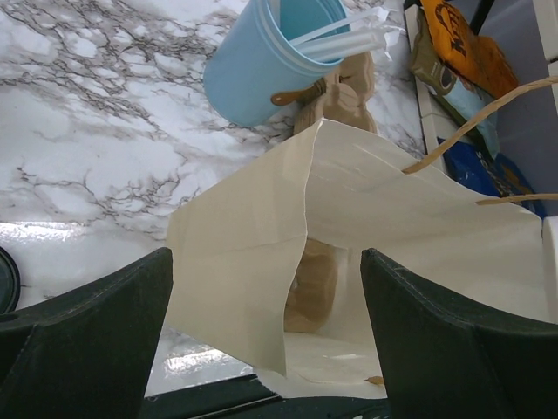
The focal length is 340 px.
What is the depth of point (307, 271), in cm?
43.6
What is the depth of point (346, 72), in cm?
49.2
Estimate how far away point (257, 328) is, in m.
0.163
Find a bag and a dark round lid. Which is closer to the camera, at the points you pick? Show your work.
Bag: at (340, 187), depth ≈ 23.6 cm
Dark round lid: at (9, 268), depth ≈ 28.3 cm
Compare the depths: 23.6 < 28.3
Answer: bag
